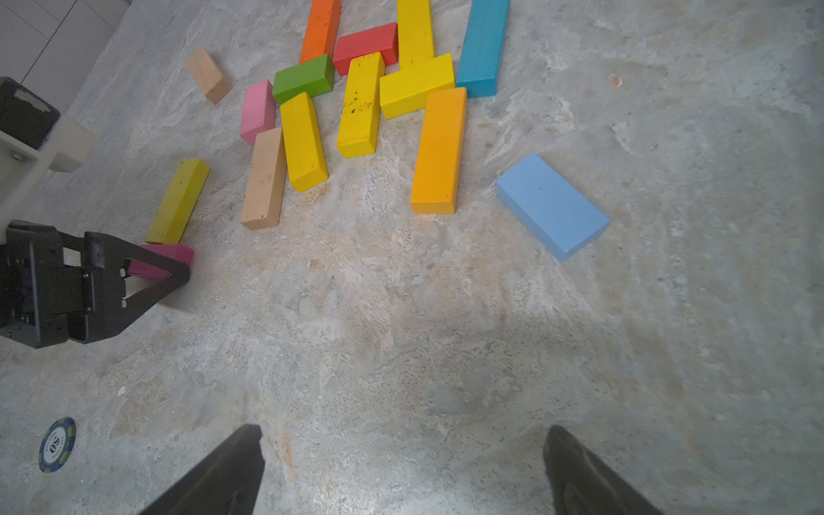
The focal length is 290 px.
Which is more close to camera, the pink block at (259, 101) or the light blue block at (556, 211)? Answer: the light blue block
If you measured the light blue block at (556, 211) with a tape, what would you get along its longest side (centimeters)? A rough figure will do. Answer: approx. 6 centimeters
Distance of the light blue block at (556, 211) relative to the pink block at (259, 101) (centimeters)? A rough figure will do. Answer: approx. 30 centimeters
